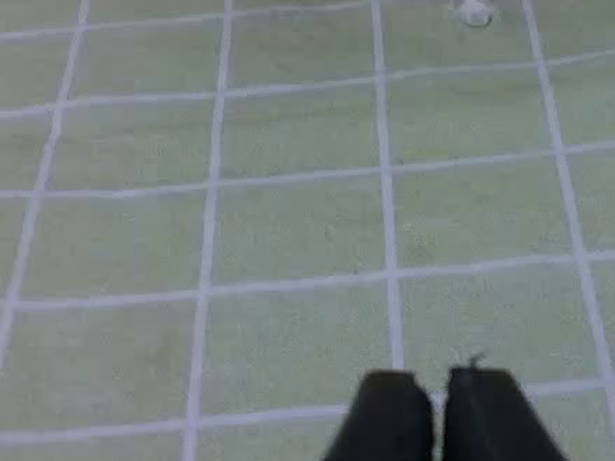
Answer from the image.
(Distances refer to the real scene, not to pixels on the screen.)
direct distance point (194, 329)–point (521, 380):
8.1 centimeters
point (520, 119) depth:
35.1 centimeters
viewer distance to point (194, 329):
31.3 centimeters
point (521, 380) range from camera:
28.9 centimeters
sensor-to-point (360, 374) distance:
29.7 centimeters
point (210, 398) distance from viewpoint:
29.8 centimeters
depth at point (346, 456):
9.8 centimeters
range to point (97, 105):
38.0 centimeters
